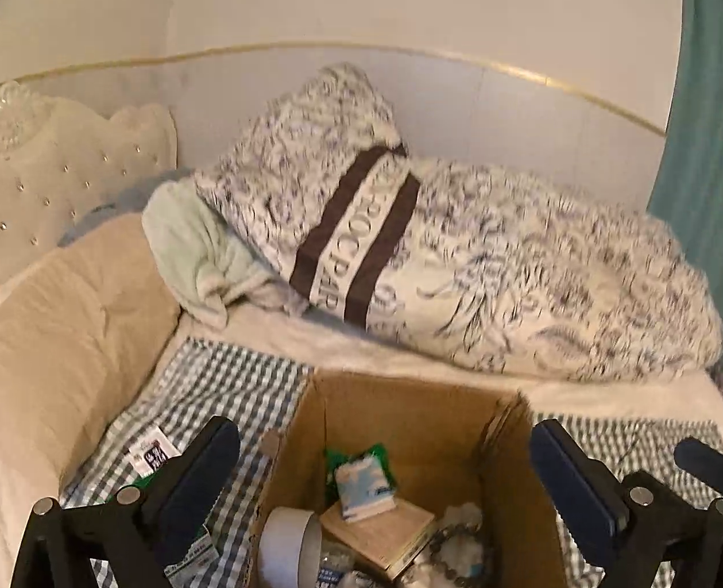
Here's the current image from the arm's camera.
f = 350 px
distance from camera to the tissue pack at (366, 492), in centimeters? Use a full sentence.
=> Seen from the camera, the tissue pack at (366, 492) lies at a depth of 30.9cm.
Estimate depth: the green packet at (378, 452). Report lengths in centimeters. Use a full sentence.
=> The camera sees the green packet at (378, 452) at a depth of 39.0cm.
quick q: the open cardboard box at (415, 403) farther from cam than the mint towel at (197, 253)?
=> No
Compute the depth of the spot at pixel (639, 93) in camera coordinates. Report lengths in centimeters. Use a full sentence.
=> Seen from the camera, the spot at pixel (639, 93) lies at a depth of 80.8cm.
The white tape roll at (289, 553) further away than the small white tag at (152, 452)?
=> No
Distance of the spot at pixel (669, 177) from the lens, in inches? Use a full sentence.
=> The depth of the spot at pixel (669, 177) is 36.5in.
